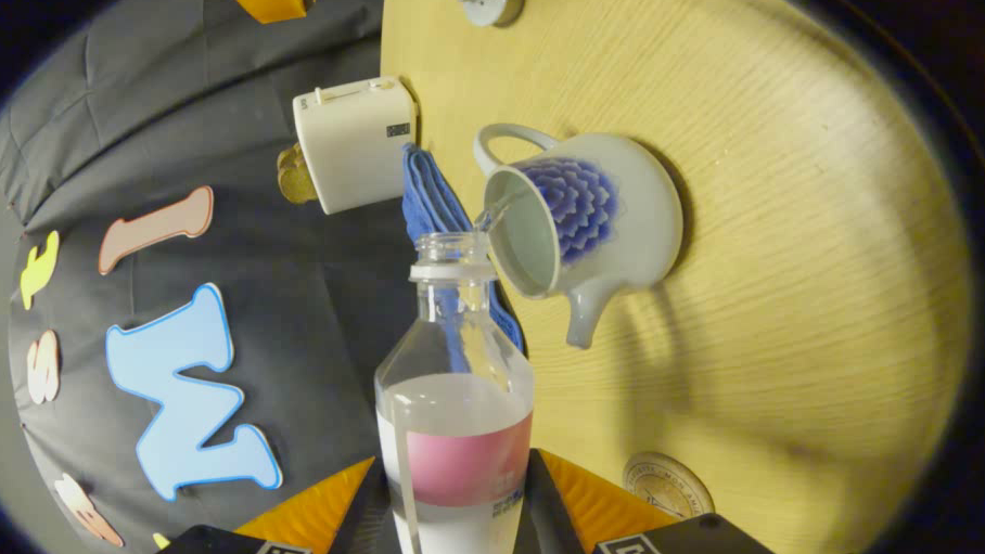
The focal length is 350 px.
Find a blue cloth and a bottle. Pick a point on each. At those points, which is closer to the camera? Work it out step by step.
Blue cloth: pixel (433, 211), depth: about 39.0 cm
Bottle: pixel (452, 379), depth: about 10.1 cm
Depths: 10.1 < 39.0
Answer: bottle
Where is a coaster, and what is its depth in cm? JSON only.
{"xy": [660, 480], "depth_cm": 17.2}
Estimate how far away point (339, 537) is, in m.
0.073
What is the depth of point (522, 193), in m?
0.139
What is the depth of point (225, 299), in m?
0.500
